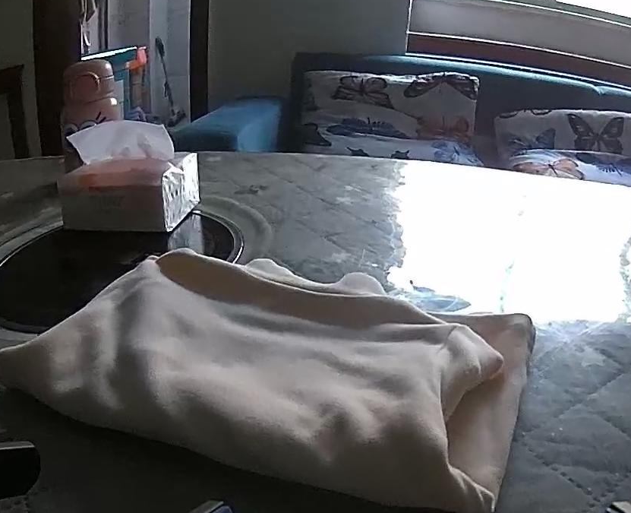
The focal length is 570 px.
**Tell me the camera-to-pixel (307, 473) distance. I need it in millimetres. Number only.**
214

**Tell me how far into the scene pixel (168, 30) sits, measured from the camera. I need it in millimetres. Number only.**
4255

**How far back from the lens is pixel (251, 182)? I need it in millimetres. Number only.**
641

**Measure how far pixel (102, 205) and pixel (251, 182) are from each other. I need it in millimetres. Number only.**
186

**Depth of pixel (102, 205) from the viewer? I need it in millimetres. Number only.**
511

